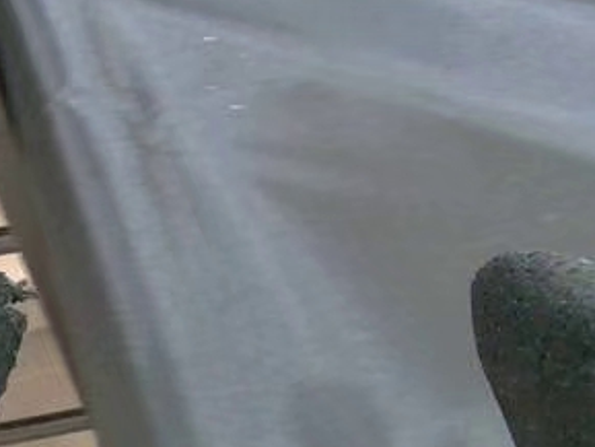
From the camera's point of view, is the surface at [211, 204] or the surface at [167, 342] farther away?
The farther one is the surface at [211, 204].
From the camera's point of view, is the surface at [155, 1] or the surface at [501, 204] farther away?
The farther one is the surface at [155, 1].
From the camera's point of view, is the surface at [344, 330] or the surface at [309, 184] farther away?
The farther one is the surface at [309, 184].
